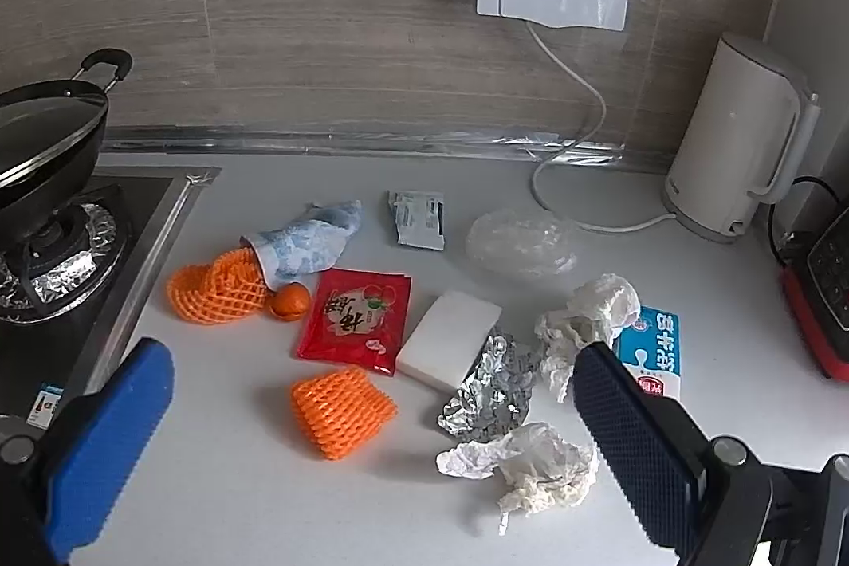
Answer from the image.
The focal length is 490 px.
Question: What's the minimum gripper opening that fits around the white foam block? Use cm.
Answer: 6.0 cm

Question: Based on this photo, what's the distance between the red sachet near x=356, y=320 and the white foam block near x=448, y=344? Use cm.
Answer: 8.9 cm

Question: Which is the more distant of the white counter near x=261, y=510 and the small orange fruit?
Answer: The small orange fruit

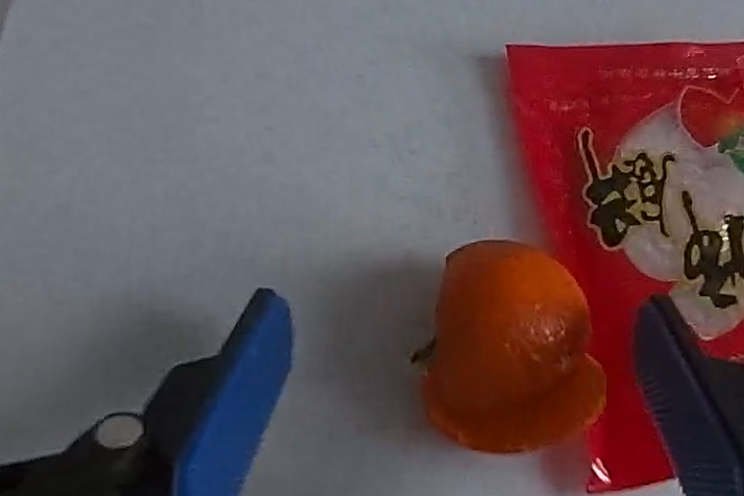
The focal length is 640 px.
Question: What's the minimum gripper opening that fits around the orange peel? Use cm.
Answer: 3.1 cm

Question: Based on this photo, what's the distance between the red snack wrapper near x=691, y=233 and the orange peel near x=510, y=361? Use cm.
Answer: 6.2 cm

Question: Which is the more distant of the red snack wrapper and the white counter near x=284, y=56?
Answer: The white counter

